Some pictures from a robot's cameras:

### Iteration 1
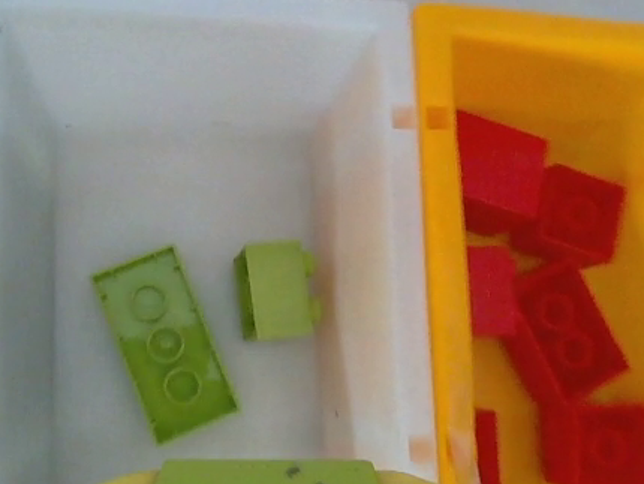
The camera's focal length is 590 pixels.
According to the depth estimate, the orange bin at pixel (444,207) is 16.5 cm from the camera.

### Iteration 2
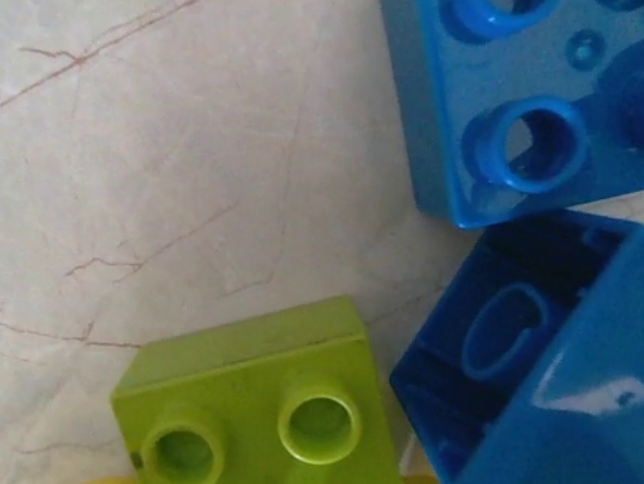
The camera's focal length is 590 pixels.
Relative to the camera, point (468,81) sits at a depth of 6.4 cm.
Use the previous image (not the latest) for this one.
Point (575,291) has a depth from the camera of 23.4 cm.
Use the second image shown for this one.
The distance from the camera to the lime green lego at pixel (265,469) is 6.6 cm.
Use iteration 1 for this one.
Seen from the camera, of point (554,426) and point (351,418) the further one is point (554,426).
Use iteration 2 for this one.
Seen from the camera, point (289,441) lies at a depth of 6.4 cm.
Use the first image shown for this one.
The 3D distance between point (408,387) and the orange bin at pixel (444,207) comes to 5.0 cm.
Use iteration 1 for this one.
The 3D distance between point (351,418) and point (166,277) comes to 8.1 cm.
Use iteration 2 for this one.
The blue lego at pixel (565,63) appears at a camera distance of 6.4 cm.
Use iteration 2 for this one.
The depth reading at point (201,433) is 6.3 cm.
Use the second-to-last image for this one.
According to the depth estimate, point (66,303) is 20.5 cm from the camera.
